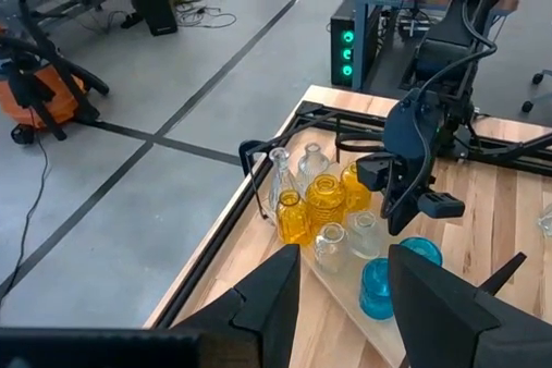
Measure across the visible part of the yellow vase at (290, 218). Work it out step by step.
Physical size ≈ 5.2 cm
Opposite edges: (278, 221), (307, 215)
Size in the image = √((307 − 278)² + (221 − 215)²) = 30 px
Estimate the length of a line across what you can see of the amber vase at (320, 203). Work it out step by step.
Physical size ≈ 6.7 cm
Opposite edges: (306, 203), (344, 203)
Size in the image = 344 − 306 = 38 px
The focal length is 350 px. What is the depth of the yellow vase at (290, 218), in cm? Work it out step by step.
Depth = focal length × physical size ÷ size in the image = 350 × 5.2 ÷ 30 = 60.7 cm
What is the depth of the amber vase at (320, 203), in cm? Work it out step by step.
Depth = focal length × physical size ÷ size in the image = 350 × 6.7 ÷ 38 = 61.7 cm
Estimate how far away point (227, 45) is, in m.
3.15
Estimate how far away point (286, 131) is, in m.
0.92
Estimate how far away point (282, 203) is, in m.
0.58
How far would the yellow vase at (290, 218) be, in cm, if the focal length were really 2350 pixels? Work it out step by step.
Depth = focal length × physical size ÷ size in the image = 2350 × 5.2 ÷ 30 = 407.3 cm
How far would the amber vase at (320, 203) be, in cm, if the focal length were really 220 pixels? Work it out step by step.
Depth = focal length × physical size ÷ size in the image = 220 × 6.7 ÷ 38 = 38.8 cm
